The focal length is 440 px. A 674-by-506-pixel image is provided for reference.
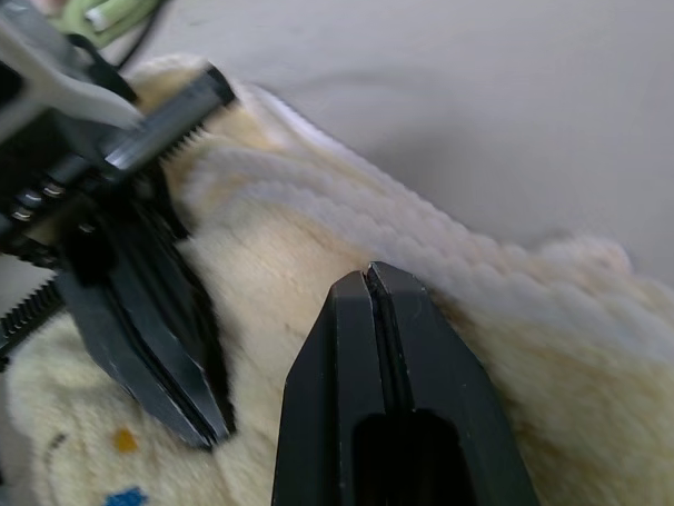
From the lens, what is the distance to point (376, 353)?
0.219 feet

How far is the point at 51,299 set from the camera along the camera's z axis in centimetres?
12.7

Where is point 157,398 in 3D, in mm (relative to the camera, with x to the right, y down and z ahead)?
(-41, 33, 98)

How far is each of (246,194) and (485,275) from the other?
0.072 meters

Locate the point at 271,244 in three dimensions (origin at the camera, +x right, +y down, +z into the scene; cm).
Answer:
(-1.7, -0.2, 11.3)

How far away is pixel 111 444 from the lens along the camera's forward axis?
96 millimetres

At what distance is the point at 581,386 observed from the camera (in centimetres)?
6.8

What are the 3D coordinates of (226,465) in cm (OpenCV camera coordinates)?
(-2.2, 4.2, 8.5)

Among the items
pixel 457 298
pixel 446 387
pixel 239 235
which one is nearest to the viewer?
pixel 446 387

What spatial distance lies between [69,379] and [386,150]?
0.387 ft

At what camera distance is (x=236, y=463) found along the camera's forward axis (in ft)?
0.278

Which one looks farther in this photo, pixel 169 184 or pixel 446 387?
pixel 169 184

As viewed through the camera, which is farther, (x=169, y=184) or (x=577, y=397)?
(x=169, y=184)

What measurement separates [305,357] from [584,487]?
0.045m

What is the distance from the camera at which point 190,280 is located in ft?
0.376

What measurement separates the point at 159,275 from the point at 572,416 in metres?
0.097

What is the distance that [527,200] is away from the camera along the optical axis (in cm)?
11.8

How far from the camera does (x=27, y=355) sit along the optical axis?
12.8 cm

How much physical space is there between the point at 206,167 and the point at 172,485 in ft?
0.310

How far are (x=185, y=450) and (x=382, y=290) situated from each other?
0.055m

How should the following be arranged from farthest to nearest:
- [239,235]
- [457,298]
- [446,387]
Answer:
[239,235] > [457,298] > [446,387]

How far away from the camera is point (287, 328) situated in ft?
0.325
